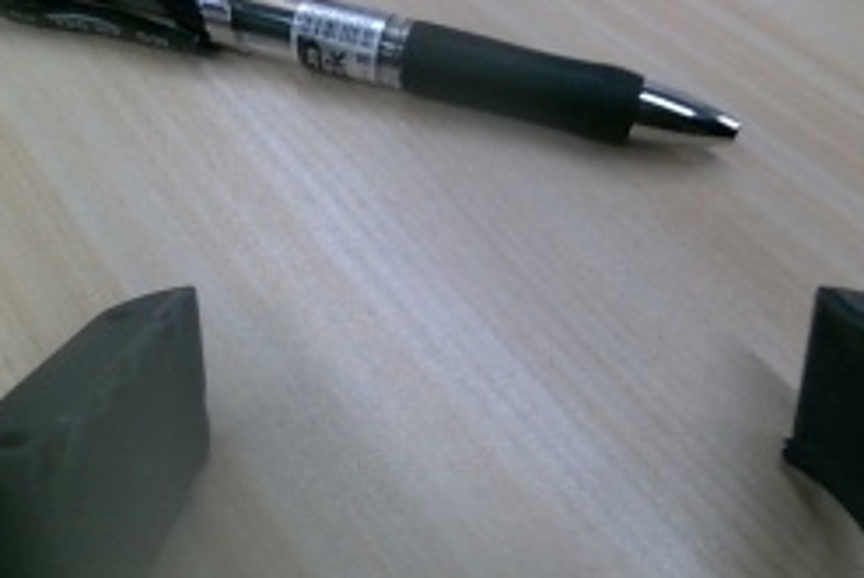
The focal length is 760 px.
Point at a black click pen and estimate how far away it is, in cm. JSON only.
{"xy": [327, 33], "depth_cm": 13.0}
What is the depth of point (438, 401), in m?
0.108
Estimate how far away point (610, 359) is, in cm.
11.1
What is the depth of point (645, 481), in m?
0.103
